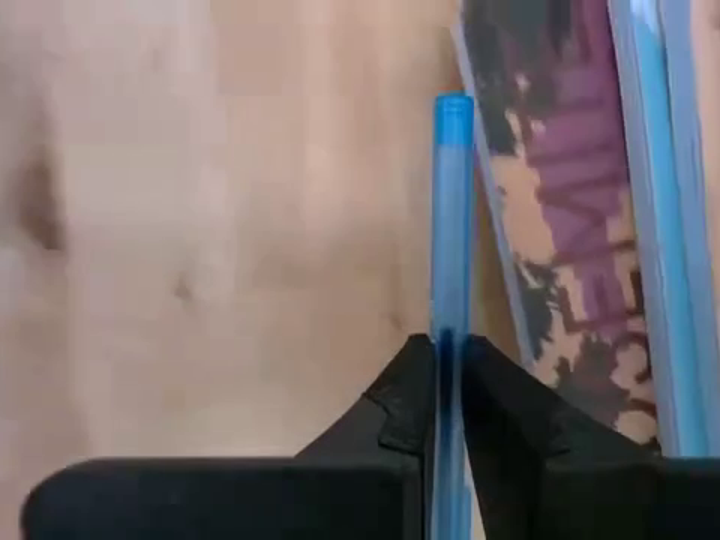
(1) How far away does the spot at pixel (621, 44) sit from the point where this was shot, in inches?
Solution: ~4.2 in
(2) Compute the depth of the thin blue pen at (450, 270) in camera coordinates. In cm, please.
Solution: ~10.1 cm
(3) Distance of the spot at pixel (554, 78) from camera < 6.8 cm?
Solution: No
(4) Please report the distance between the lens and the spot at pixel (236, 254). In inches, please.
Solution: ~5.2 in
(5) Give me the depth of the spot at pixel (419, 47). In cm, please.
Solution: ~13.2 cm
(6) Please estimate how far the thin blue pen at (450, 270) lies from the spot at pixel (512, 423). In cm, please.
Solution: ~4.2 cm
